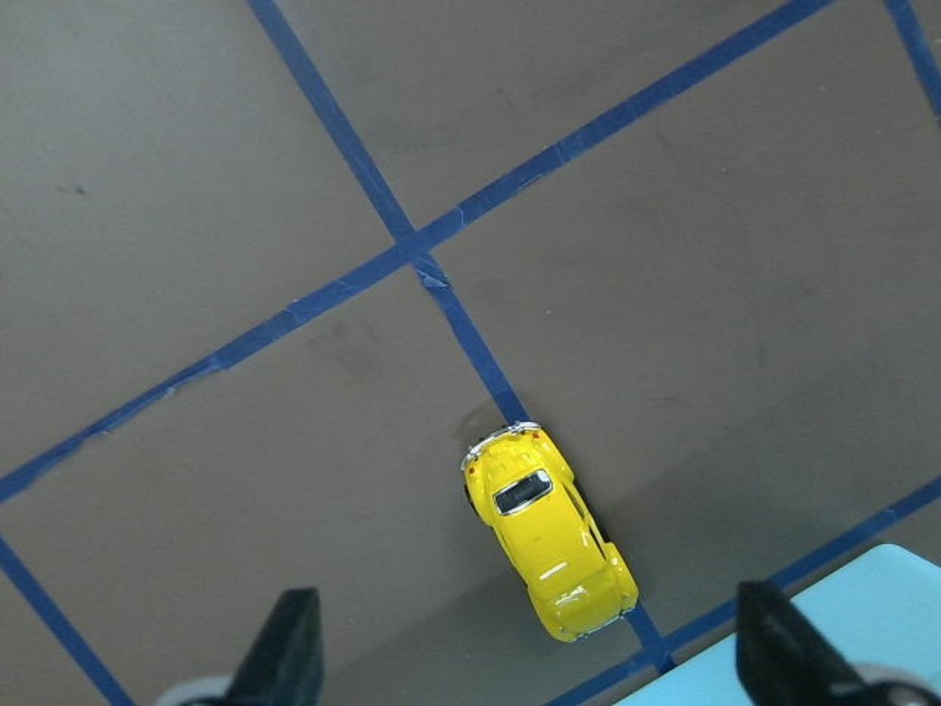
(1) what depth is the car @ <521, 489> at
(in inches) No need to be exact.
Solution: 12
